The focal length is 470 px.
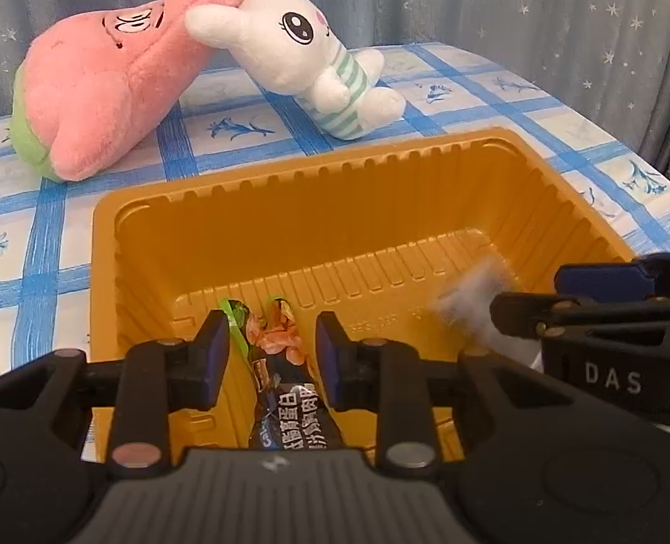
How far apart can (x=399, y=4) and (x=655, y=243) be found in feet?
1.726

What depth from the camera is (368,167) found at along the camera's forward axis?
26.8cm

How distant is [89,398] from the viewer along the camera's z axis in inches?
3.42

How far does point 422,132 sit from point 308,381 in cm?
29.9

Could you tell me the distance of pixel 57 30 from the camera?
11.44 inches

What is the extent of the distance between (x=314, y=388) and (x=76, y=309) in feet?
0.523

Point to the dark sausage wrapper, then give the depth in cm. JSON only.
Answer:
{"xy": [282, 394], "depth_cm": 20.8}

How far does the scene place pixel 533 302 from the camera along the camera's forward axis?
0.632ft

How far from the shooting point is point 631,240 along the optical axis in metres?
0.330

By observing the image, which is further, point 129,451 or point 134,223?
point 134,223

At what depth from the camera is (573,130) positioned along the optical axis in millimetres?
447

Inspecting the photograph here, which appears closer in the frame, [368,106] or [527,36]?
[368,106]

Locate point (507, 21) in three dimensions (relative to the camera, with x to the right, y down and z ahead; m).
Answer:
(0.316, -0.421, 0.696)

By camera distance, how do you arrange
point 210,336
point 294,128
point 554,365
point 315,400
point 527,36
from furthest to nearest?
1. point 527,36
2. point 294,128
3. point 315,400
4. point 554,365
5. point 210,336

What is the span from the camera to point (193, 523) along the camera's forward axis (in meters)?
0.050

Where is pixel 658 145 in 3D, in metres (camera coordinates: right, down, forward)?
(0.985, -0.327, 1.120)

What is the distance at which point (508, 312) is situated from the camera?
0.677 ft

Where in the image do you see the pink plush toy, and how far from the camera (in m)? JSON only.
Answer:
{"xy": [100, 87], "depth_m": 0.285}

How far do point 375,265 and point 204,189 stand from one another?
11.8 cm
